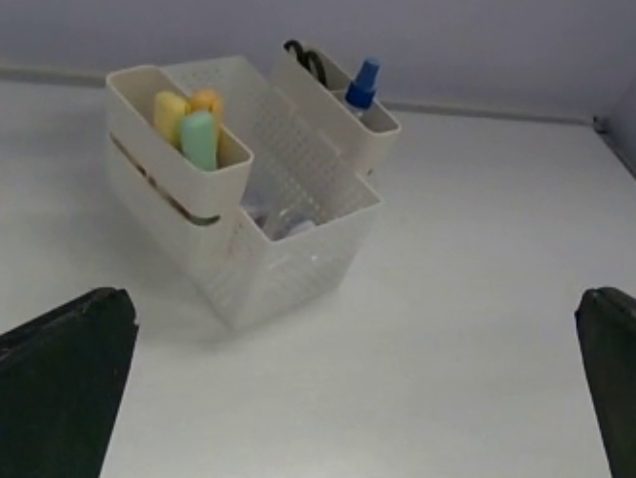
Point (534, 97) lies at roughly 102.6cm from the camera.
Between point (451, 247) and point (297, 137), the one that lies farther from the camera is point (451, 247).
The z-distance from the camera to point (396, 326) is 64.8cm.
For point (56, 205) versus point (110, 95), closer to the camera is point (110, 95).
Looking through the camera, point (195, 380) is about 54.7cm away.
